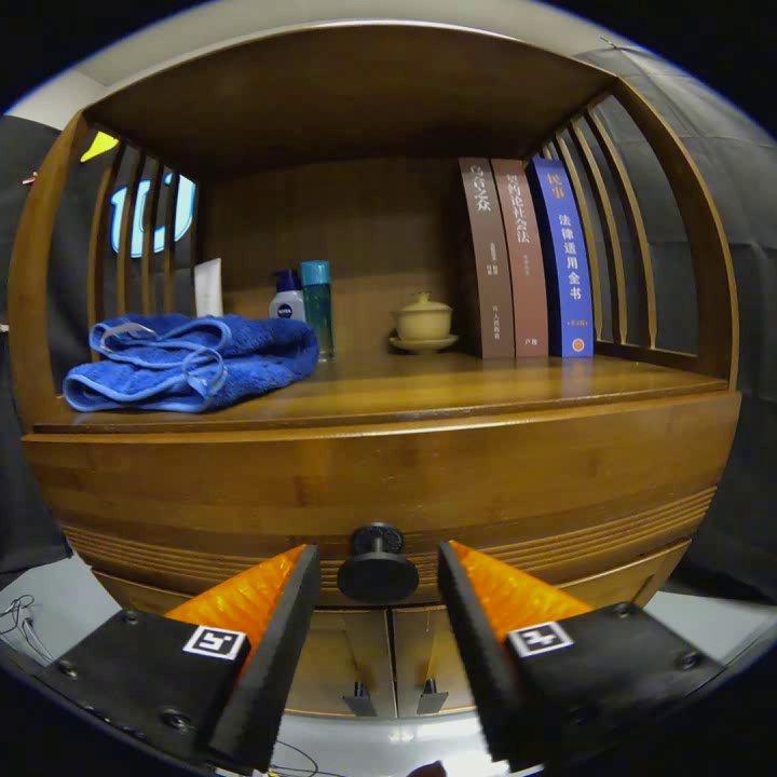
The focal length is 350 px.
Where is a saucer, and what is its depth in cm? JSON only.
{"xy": [423, 348], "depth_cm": 41.3}
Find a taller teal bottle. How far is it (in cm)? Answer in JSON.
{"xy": [317, 304], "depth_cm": 41.6}
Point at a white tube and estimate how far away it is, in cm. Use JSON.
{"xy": [208, 287], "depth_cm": 40.7}
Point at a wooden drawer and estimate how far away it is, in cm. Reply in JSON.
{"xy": [382, 486], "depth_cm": 16.8}
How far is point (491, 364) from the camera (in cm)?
31.1
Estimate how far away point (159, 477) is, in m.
0.165
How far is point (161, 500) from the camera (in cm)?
16.8
